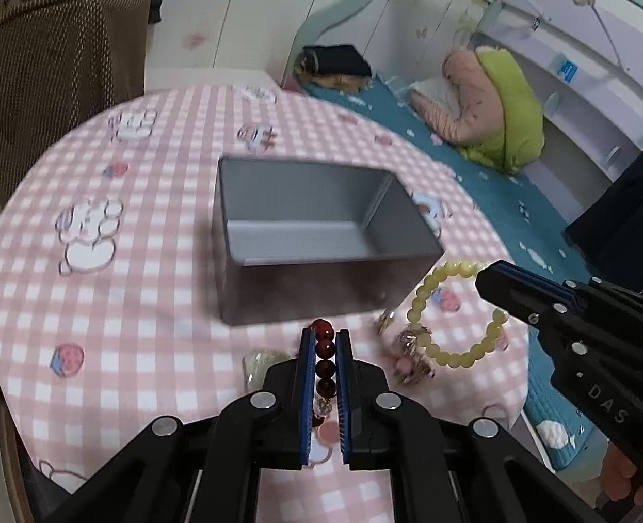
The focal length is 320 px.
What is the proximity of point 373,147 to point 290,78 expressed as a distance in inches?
48.89

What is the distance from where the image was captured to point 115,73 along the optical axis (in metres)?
0.545

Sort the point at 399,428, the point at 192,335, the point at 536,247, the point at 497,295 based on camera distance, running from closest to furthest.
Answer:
the point at 399,428, the point at 497,295, the point at 192,335, the point at 536,247

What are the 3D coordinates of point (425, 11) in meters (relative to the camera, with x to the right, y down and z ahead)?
(0.589, -1.427, 1.317)

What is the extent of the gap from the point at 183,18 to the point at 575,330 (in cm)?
158.4

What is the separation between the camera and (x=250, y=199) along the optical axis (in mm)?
238

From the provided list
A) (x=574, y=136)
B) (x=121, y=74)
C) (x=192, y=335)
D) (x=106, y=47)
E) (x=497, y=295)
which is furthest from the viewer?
(x=574, y=136)

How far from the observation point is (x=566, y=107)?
1.160m

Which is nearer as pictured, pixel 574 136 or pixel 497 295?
pixel 497 295

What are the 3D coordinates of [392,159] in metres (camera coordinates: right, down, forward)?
(0.099, -0.141, 0.417)

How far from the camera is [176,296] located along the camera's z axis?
0.198 m

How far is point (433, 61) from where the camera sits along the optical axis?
1.627 m

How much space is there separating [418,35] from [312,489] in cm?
203.3

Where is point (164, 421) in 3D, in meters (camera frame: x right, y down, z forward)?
(-0.037, 0.038, 0.062)

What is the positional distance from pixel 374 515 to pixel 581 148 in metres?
1.739

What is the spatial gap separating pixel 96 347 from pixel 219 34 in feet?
4.933

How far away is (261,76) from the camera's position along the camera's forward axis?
1.301 m

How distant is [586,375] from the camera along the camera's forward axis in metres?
0.075

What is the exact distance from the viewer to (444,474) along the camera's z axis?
1.88 inches

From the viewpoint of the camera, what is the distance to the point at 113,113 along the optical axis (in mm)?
309

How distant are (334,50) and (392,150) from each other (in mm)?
1167

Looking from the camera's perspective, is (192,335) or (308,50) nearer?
(192,335)

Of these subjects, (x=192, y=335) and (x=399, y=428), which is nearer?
(x=399, y=428)
